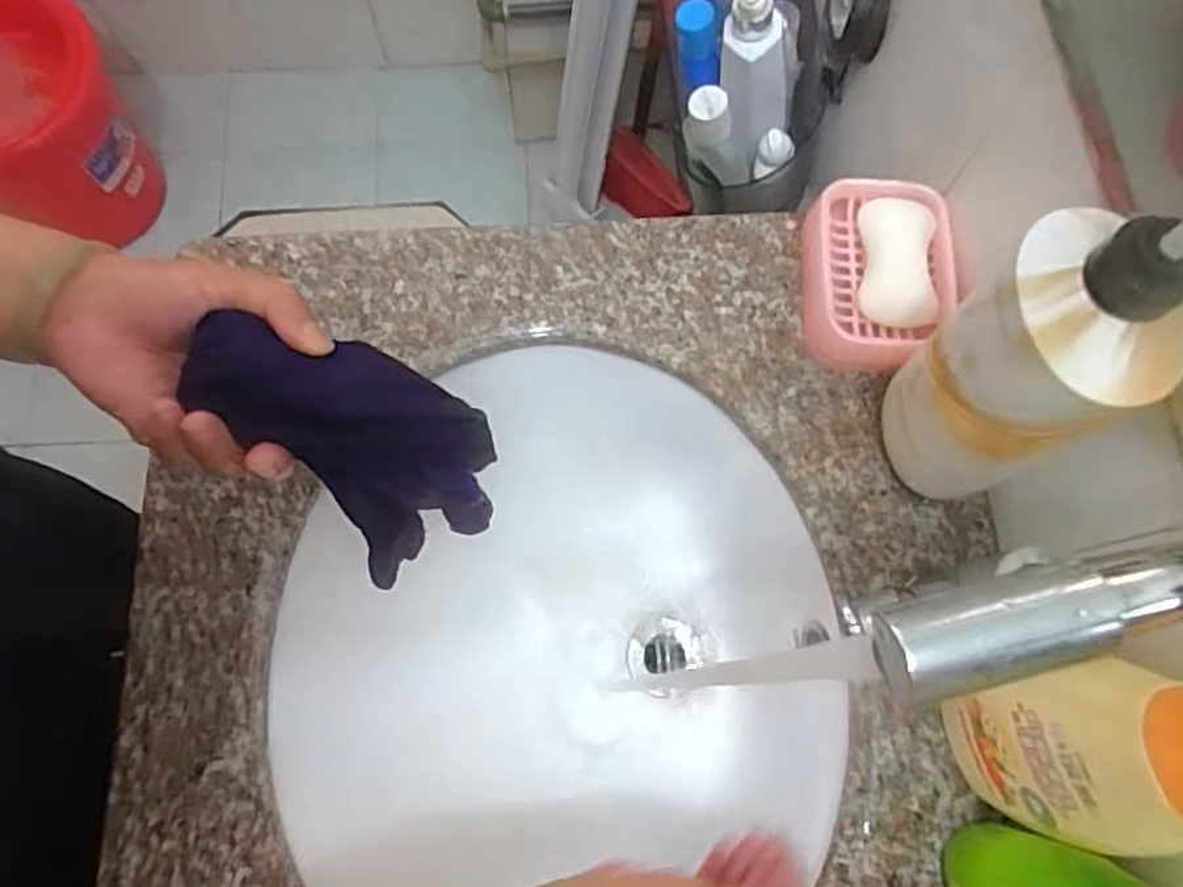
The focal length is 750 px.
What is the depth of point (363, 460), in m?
0.333
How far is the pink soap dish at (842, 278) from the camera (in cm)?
49.3
